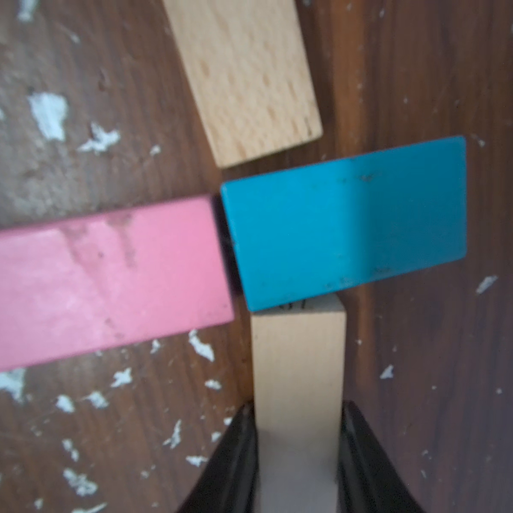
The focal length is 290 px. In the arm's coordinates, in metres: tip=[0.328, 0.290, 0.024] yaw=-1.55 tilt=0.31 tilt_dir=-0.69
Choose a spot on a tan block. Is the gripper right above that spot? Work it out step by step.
Tan block: pixel (299, 355)
Going straight down, the gripper lands at: (288, 421)
Error right in the picture ≈ -0.001 m
Error up in the picture ≈ 0.033 m
Picture right, in the arm's axes = (cos(yaw), sin(yaw)) = (cos(-1.55), sin(-1.55)) = (0.021, -1.000)
Picture up, in the arm's axes = (-sin(yaw), cos(yaw)) = (1.000, 0.021)
Move = error right × picture right + error up × picture up = -0.001 × (0.021, -1.000) + 0.033 × (1.000, 0.021) = (0.033, 0.002) m
Goal = tip + move = (0.328, 0.290) + (0.033, 0.002) = (0.361, 0.292) m
Distance to move = √(0.033² + 0.002²) = 0.033 m
Lined up (within 0.02 m)? 0.033 ≥ 0.02, so no
